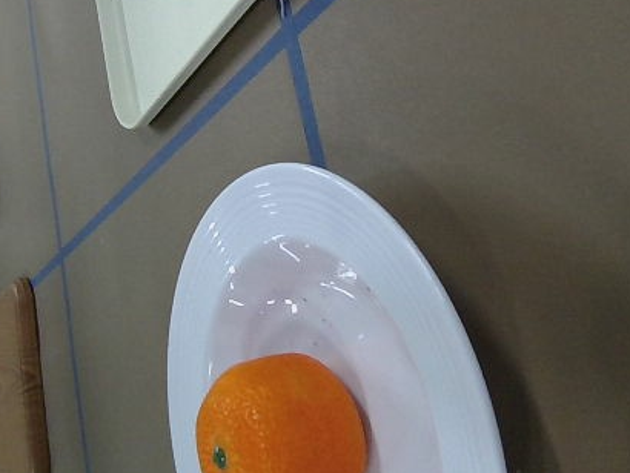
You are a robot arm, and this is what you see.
<question>In this picture, how far from the camera is pixel (33, 205)?
(A) 212 millimetres
(B) 115 millimetres
(C) 390 millimetres
(D) 716 millimetres</question>
<answer>D</answer>
<question>How far back from pixel (477, 51) is pixel (69, 223) along the optical axis?
(A) 713 millimetres
(B) 1347 millimetres
(C) 199 millimetres
(D) 377 millimetres</question>
<answer>D</answer>
<question>Measure the straight-line distance from pixel (33, 205) to pixel (68, 287).
(A) 134 millimetres
(B) 61 millimetres
(C) 294 millimetres</question>
<answer>A</answer>
<question>What's the range from the camera to pixel (102, 369)?
(A) 566 millimetres
(B) 883 millimetres
(C) 2154 millimetres
(D) 1380 millimetres</question>
<answer>A</answer>
<question>Find the depth of pixel (202, 257).
(A) 192 millimetres
(B) 334 millimetres</question>
<answer>B</answer>
<question>How far is pixel (477, 51) to pixel (202, 257)?
(A) 79 millimetres
(B) 326 millimetres
(C) 161 millimetres
(D) 39 millimetres</question>
<answer>C</answer>
<question>Need the closer of pixel (68, 287) and pixel (432, 258) to the camera.
(A) pixel (432, 258)
(B) pixel (68, 287)</question>
<answer>A</answer>
